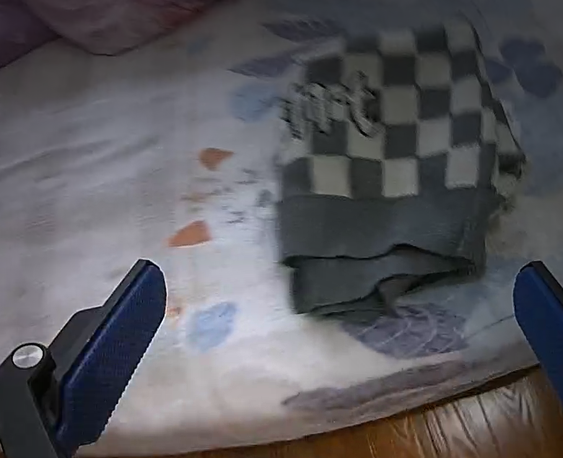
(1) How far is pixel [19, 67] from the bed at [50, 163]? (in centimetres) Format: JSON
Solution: {"estimate_cm": 39.5}
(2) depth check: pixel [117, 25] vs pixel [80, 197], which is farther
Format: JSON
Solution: {"estimate": "pixel [117, 25]"}
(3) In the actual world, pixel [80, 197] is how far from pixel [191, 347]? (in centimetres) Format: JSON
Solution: {"estimate_cm": 26.6}
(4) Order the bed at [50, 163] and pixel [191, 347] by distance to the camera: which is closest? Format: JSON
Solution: {"estimate": "pixel [191, 347]"}
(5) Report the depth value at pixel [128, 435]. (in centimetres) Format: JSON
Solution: {"estimate_cm": 39.4}
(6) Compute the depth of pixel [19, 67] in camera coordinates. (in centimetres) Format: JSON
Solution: {"estimate_cm": 81.0}
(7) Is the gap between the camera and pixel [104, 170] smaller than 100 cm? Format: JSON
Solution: {"estimate": true}
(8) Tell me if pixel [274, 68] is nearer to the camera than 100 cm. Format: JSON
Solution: {"estimate": true}
